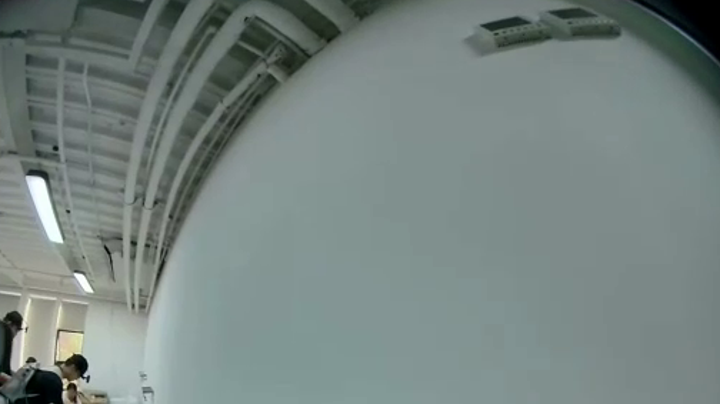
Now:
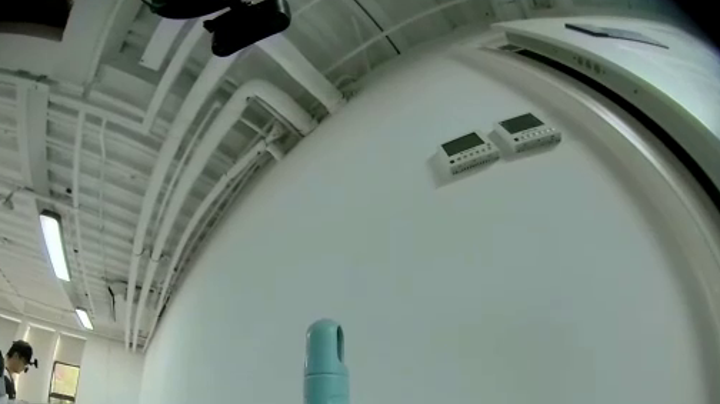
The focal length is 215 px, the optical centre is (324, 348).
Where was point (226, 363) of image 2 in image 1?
[213, 297]
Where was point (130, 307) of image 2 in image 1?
[128, 265]
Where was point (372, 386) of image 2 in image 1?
[413, 274]
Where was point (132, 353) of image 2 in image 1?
[135, 314]
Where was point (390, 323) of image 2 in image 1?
[438, 183]
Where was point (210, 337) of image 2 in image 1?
[200, 275]
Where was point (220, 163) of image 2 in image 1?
[214, 96]
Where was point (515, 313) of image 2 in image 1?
out of view
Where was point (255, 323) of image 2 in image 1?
[244, 240]
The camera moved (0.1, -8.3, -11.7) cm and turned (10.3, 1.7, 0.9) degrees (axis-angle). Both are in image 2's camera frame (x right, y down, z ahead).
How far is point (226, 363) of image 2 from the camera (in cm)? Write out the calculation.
In image 1: (213, 297)
Lens distortion: too large to triangulate
Depth ≈ 64.8 cm
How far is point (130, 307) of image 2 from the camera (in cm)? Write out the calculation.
In image 1: (128, 265)
Lens distortion: too large to triangulate
Depth ≈ 237.7 cm
